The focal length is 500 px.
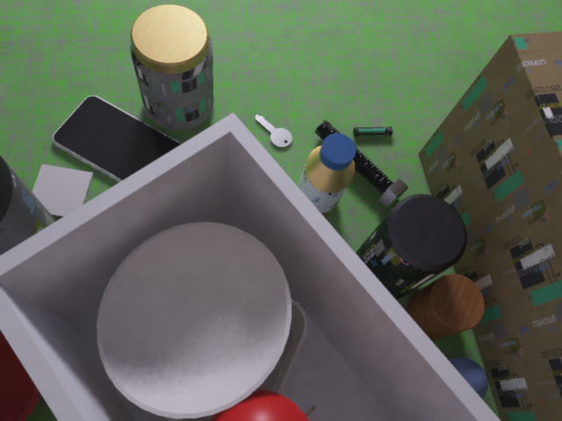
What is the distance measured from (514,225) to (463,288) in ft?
0.241

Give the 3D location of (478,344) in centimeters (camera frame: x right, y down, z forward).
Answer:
(19.4, 13.2, 49.0)

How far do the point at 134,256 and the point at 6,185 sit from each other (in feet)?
0.327

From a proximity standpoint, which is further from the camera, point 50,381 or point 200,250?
point 200,250

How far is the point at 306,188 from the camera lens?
478 millimetres

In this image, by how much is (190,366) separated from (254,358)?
4.9 centimetres

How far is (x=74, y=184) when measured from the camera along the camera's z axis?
1.649 ft

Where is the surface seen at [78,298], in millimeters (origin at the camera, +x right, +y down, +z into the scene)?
(-169, 74, 417)

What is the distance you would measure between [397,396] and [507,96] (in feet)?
0.842

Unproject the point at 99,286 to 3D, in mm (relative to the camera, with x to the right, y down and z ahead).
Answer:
(-155, 65, 427)

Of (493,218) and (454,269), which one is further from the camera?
(454,269)

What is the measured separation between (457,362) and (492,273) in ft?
0.284

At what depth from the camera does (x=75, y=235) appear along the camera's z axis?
325 millimetres

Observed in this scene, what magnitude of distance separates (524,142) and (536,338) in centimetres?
15.7

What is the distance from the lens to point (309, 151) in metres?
0.552

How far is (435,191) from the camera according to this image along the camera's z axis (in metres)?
0.536

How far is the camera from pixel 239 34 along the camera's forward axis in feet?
1.973

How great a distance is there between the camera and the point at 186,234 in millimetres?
385

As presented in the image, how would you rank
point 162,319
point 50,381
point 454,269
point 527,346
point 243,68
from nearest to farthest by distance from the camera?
point 50,381 → point 162,319 → point 527,346 → point 454,269 → point 243,68

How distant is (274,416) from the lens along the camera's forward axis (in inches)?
12.21

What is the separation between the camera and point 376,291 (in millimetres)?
324

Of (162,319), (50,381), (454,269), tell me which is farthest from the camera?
(454,269)

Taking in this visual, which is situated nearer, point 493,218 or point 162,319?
point 162,319
